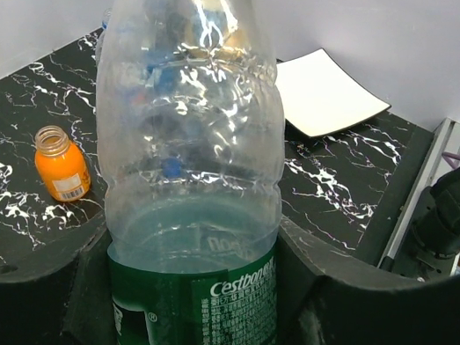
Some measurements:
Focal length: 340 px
Operator: Length of the orange bottle seen at 59,160 (longest side)?
A) 0.21 m B) 0.38 m C) 0.11 m
Robot: C
Operator: Does a 0.028 m opening suffice to grasp the orange bottle seen at 59,160 across its width?
A) No B) Yes
Robot: A
Operator: From this vantage point, how far off is the orange bottle seen at 59,160?
A) 1.56 m B) 0.84 m C) 0.45 m
Robot: C
